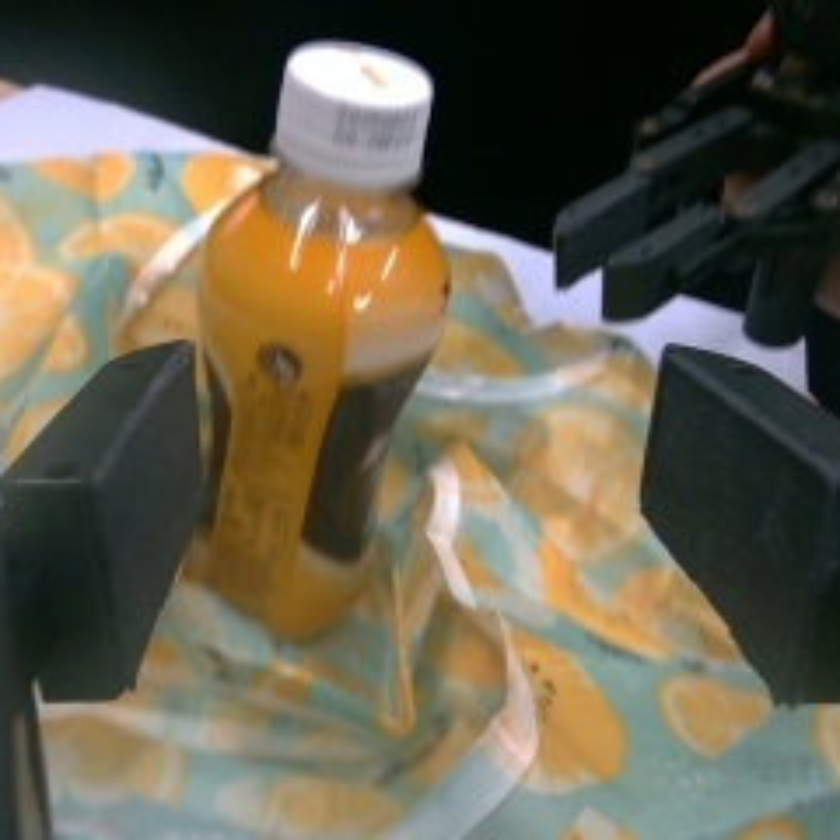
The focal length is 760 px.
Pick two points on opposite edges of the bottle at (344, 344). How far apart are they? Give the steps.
Actual size ≈ 5.3 cm
Edges: (201, 326), (430, 355)
Size in the image = sqrt((430 - 201)^2 + (355 - 326)^2) = 231 px
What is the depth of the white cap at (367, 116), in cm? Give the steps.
Actual size ≈ 2.8 cm
Edges: (282, 103), (424, 126)
Size in the image = sqrt((424 - 282)^2 + (126 - 103)^2) = 144 px
Distance = focal length * actual size / size in the image = 760 * 2.8 / 144 = 14.8 cm
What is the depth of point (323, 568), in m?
0.210
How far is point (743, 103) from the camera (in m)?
0.259
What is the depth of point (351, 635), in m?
0.221
